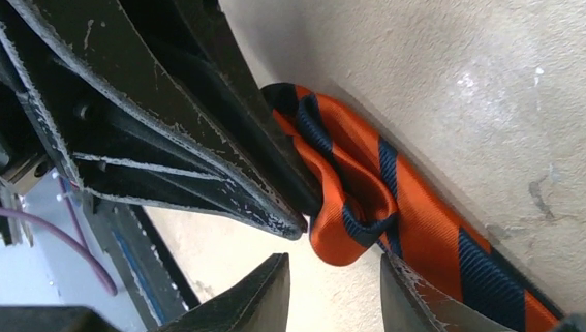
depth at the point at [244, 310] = 9.2 cm.
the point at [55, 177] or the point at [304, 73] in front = The point at [304, 73].
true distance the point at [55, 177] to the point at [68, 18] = 57.5 cm.
